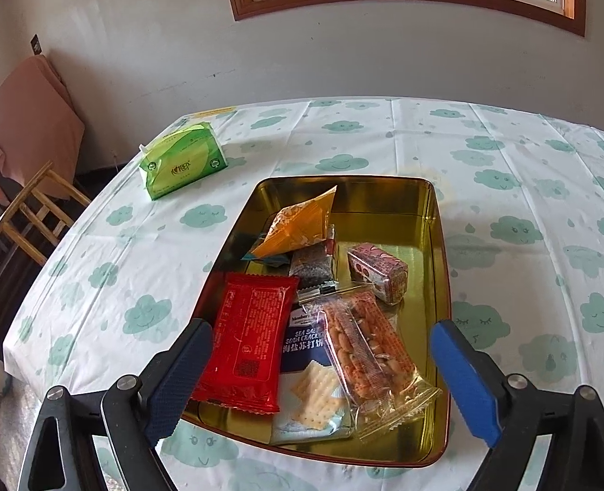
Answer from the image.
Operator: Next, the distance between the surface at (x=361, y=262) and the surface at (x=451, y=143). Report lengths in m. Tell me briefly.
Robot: 0.286 meters or so.
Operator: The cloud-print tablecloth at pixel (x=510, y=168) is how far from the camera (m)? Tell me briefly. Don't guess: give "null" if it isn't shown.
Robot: I'd estimate 0.314 meters.
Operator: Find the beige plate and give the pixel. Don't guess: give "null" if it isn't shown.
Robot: null
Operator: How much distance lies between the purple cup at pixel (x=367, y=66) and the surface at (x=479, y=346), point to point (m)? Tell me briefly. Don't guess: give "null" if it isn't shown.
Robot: null
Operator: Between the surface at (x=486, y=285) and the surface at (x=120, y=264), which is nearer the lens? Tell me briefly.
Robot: Pretty sure it's the surface at (x=486, y=285).
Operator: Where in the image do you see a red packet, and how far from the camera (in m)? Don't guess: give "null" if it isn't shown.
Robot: (x=249, y=336), 0.193 meters
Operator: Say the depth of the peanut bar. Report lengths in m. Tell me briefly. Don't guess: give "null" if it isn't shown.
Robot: Roughly 0.160 meters.
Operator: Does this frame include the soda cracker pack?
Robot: Yes
